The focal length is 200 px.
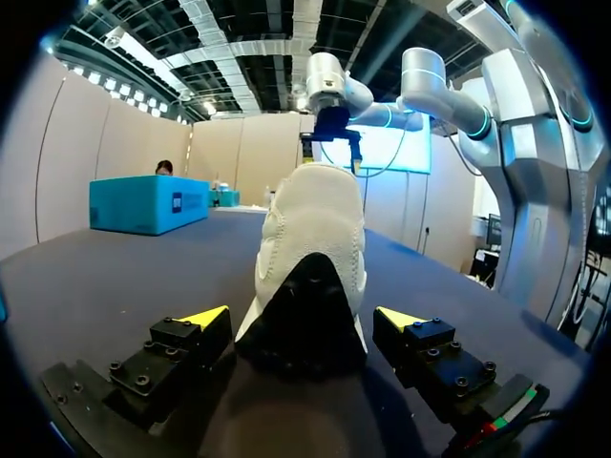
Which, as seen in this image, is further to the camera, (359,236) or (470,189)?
(470,189)

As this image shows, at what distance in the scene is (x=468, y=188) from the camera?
2.050m

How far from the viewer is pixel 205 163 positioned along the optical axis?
2.358 metres

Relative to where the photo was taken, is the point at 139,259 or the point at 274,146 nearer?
the point at 139,259

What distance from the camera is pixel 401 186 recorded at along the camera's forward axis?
2.143 m

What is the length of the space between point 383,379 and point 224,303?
0.501 feet

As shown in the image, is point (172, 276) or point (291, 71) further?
point (291, 71)

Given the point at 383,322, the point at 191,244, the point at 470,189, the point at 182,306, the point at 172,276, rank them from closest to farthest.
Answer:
the point at 383,322 < the point at 182,306 < the point at 172,276 < the point at 191,244 < the point at 470,189

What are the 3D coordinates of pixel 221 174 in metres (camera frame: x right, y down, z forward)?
(-1.047, -0.763, 2.362)

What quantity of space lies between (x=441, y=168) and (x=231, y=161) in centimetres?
269.7

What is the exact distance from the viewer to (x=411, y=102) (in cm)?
36.4

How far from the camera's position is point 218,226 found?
0.560 meters

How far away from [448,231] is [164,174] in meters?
3.364

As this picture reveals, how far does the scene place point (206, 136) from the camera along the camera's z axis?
2298mm

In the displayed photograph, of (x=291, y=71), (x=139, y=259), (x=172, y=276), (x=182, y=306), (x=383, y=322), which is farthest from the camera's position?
(x=291, y=71)

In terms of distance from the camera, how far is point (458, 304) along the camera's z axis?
0.192 m

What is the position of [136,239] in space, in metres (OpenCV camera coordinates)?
(-0.360, 0.014, 0.326)

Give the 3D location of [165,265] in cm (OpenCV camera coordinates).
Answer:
(-19.7, 4.6, 23.7)

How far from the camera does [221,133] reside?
2271 mm

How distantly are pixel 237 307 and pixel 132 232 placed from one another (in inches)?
16.33

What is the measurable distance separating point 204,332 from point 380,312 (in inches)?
3.54

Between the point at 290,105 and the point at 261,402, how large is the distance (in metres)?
6.217

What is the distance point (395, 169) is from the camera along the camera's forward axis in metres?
1.525
